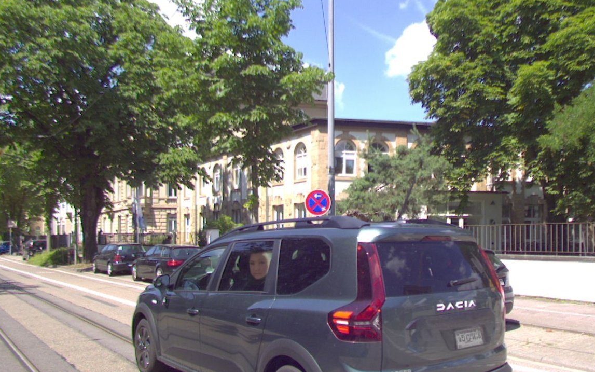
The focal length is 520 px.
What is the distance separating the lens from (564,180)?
19375 mm

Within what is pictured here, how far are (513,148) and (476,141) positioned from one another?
16.4 feet

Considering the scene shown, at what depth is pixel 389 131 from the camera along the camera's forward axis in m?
29.9

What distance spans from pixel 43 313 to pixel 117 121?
15.7 metres

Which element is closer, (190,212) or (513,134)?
(513,134)

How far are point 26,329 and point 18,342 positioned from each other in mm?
1240

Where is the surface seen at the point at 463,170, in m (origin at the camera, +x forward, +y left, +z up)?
(22.25, -7.28, 0.64)

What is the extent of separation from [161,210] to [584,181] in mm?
43080

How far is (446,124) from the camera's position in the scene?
75.5 feet

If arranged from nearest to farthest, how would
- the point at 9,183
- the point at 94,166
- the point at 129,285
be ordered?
the point at 129,285, the point at 94,166, the point at 9,183

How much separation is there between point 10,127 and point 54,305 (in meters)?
21.2

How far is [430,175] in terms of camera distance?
71.3ft

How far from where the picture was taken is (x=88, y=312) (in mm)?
11385

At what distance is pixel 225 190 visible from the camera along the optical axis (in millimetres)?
38185

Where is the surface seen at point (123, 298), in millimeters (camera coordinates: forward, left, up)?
(14181, 4657, -2973)

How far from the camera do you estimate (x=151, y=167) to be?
27026mm

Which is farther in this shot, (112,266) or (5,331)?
(112,266)

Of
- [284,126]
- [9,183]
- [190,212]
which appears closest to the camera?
[284,126]

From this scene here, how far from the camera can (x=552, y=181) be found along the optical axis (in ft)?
72.7

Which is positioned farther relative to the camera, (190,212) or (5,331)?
(190,212)

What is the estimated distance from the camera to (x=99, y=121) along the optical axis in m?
24.9

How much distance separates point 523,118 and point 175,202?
40.8 metres

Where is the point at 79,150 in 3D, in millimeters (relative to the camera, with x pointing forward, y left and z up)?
(29170, 11652, 1772)
